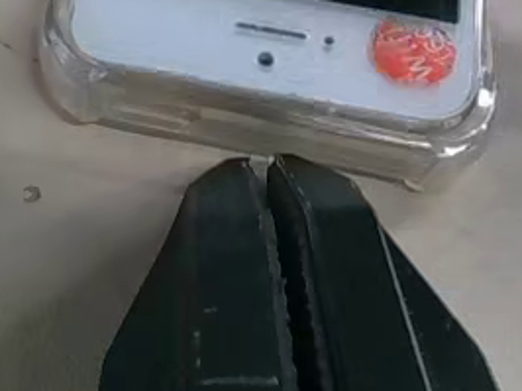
How wide does the orange sticker measure? Give it in cm. Number only.
1.1

What is the distance between the camera and the orange sticker? Give it in cm. Number only.
10.3

